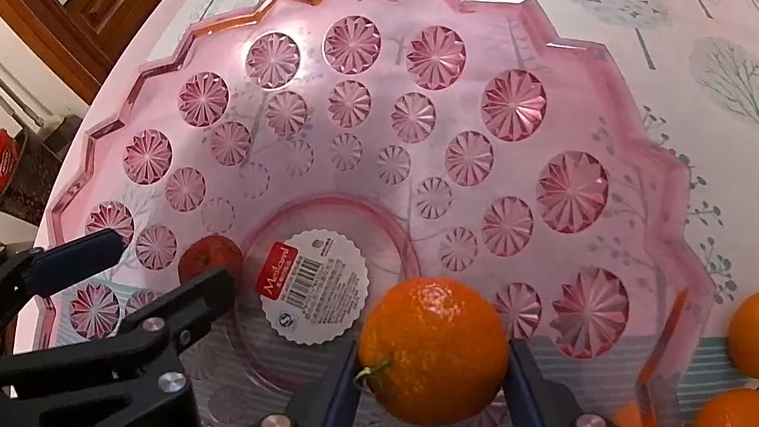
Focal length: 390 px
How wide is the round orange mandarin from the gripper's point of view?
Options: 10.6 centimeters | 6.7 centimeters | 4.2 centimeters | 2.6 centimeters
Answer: 4.2 centimeters
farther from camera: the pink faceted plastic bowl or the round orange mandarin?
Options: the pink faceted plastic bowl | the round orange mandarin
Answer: the pink faceted plastic bowl
